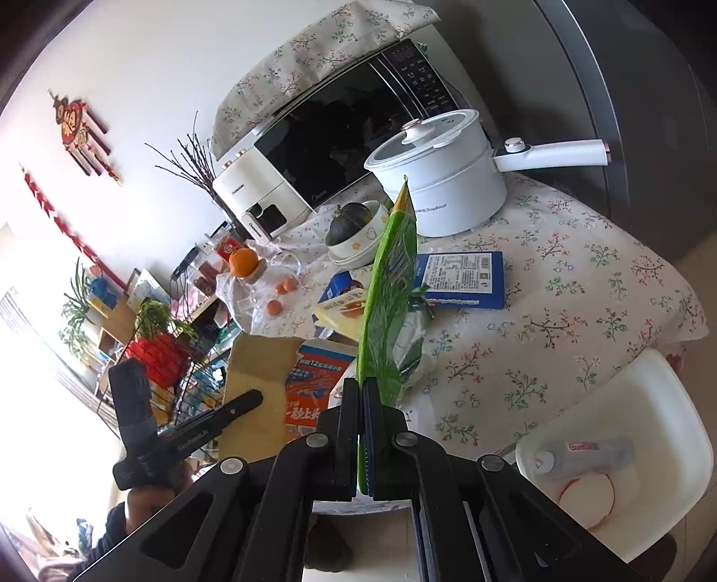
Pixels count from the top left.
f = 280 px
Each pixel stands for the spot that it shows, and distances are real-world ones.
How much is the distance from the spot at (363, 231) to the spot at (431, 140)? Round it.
About 9 in.
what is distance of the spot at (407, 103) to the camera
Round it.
About 19 in.
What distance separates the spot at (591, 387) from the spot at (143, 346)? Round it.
About 33 in.
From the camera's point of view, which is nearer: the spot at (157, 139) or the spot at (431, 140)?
The spot at (431, 140).
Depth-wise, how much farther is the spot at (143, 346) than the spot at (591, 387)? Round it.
About 13 in.
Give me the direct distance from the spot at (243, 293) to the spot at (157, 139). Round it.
About 30 in.
